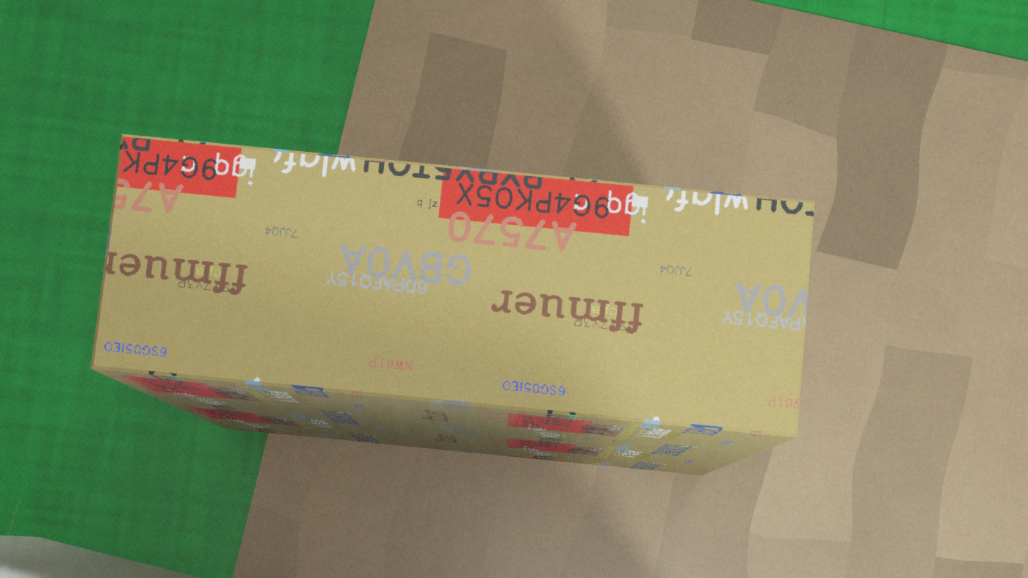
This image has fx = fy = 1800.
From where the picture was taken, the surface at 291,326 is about 17 inches away.
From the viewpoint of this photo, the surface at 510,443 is 22 inches away.
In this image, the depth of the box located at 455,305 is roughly 17 inches.
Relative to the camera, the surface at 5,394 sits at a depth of 26 inches.
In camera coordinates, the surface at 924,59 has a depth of 26 inches.
